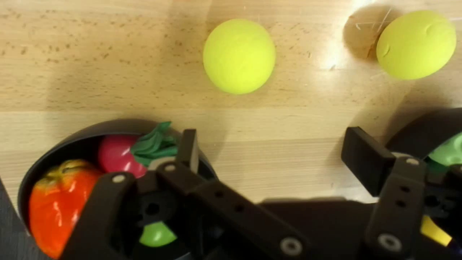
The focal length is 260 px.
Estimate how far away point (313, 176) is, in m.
0.324
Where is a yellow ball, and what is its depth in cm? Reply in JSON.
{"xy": [239, 50], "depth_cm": 20.1}
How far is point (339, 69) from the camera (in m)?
0.265
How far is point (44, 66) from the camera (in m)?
0.228
